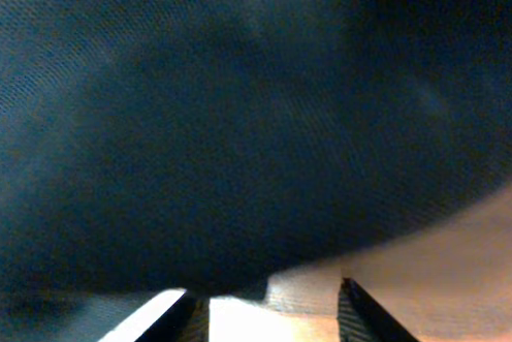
how much sideways and how much vertical for the gripper to target the black fabric at pixel (x=197, y=144)
A: left 0.022 meters, then down 0.040 meters
B: left 0.022 meters, then up 0.040 meters
C: right 0.022 meters, then up 0.040 meters
D: right 0.022 meters, then down 0.040 meters
Answer: B
Along the approach direction, how far is the black fabric at pixel (x=197, y=144) past the fingertips?
A: 0.013 meters
B: 0.045 meters
C: 0.024 meters
Answer: C
